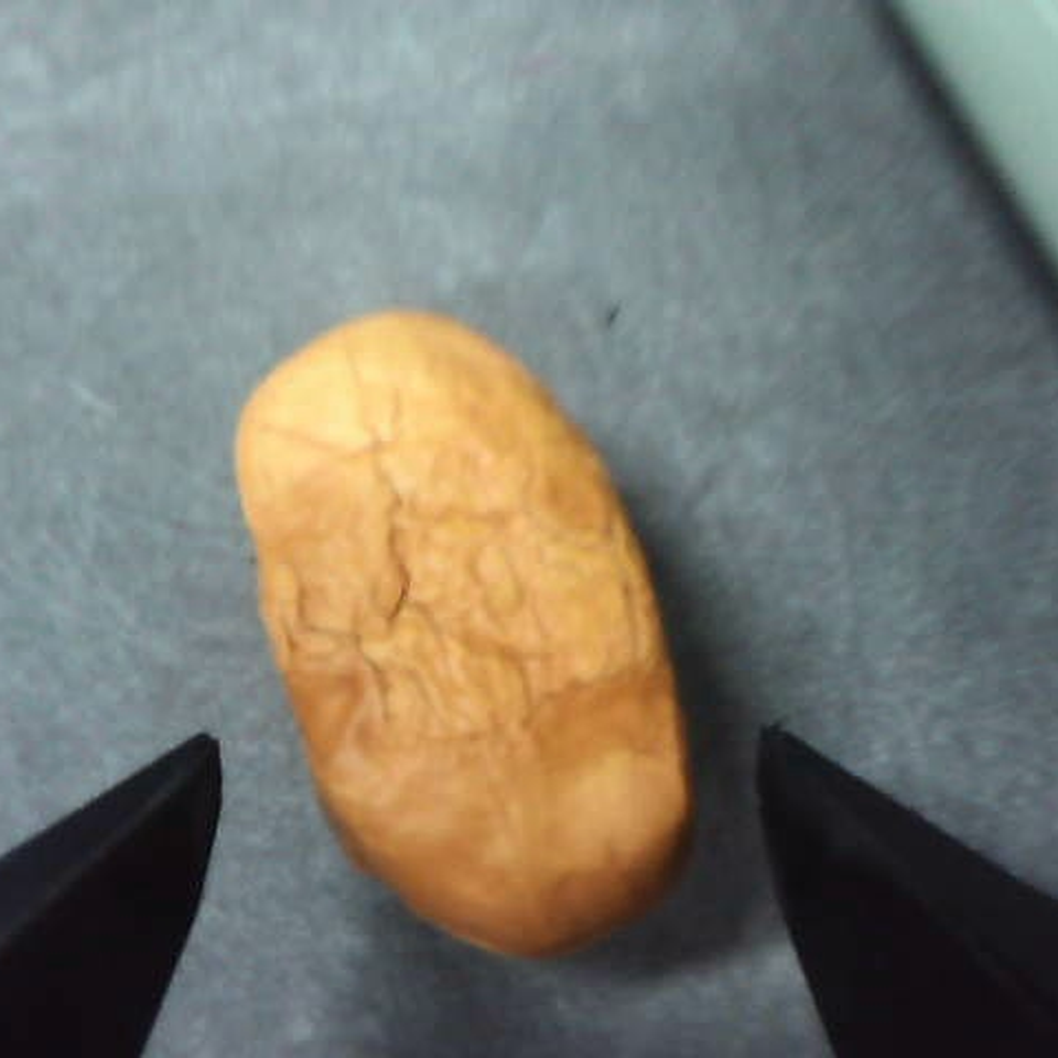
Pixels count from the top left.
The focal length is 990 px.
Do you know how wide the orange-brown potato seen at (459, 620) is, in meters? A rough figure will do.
0.05
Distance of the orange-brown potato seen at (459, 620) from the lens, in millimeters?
121
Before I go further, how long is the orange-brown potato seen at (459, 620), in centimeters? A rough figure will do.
9
